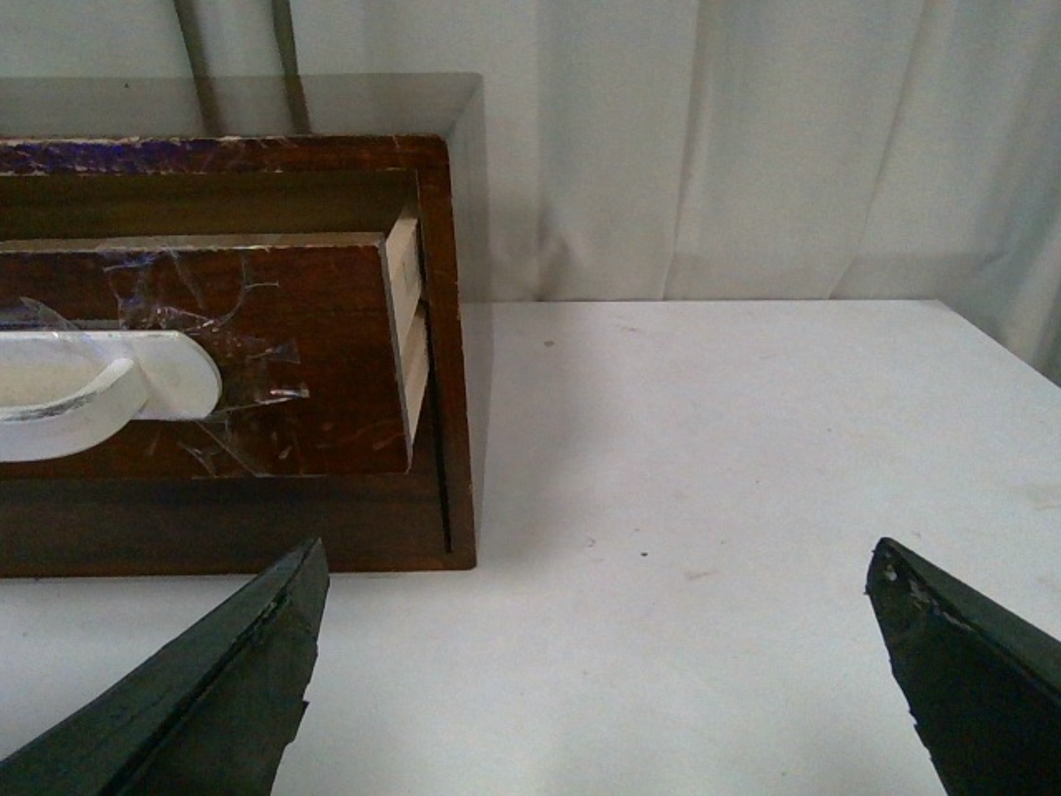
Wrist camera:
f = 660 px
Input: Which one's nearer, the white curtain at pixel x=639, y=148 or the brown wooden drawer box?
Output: Between the white curtain at pixel x=639, y=148 and the brown wooden drawer box, the lens is nearest to the brown wooden drawer box.
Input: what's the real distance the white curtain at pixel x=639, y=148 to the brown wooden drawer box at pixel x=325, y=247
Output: A straight line from the white curtain at pixel x=639, y=148 to the brown wooden drawer box at pixel x=325, y=247 would be 17.0 inches long.
